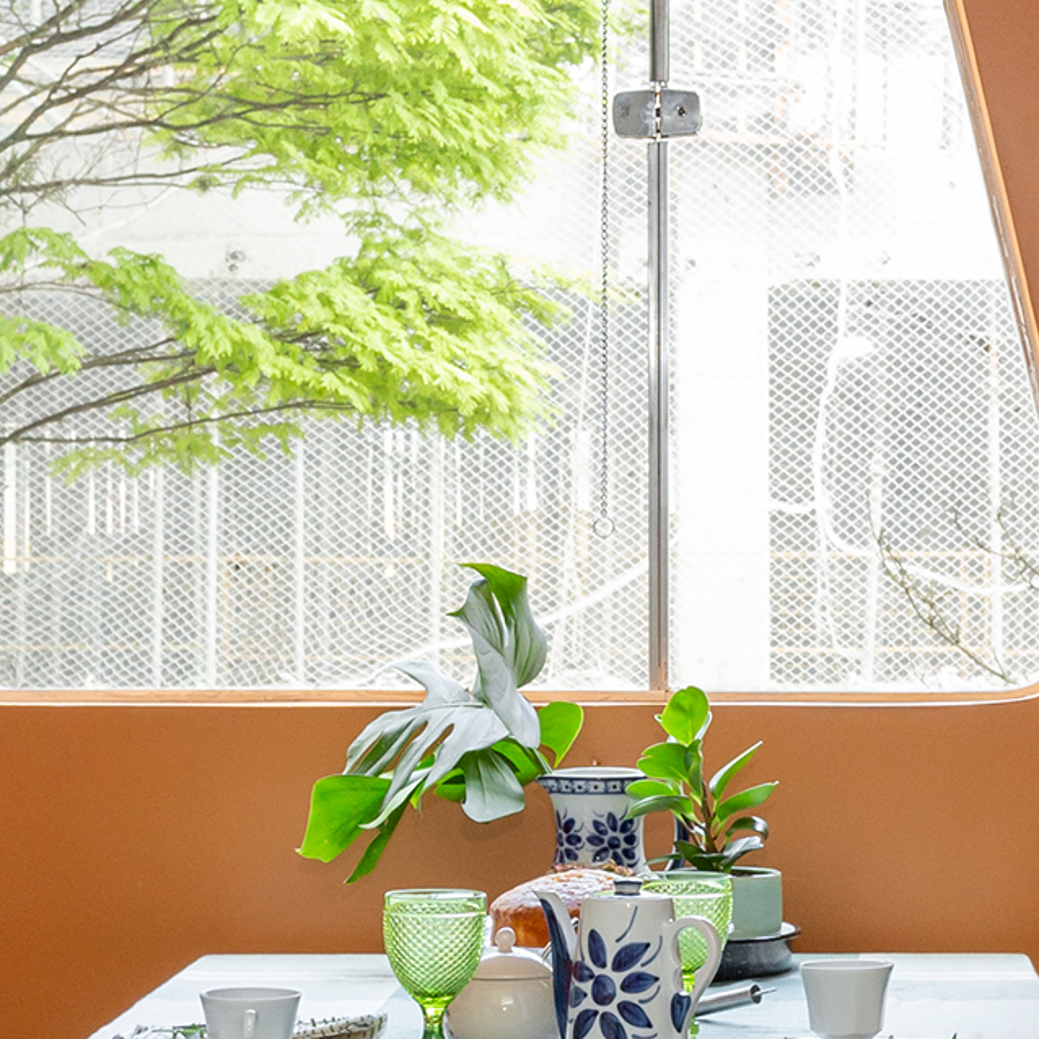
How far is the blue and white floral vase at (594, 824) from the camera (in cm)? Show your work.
Edges: (594, 765), (594, 865)
True size ≈ 12.8 cm
Size in pixels = 865 - 765 = 100 px
Focal length ≈ 3090 px
Distance = focal length × true size / size in pixels = 3090 × 12.8 / 100 = 395.5 cm
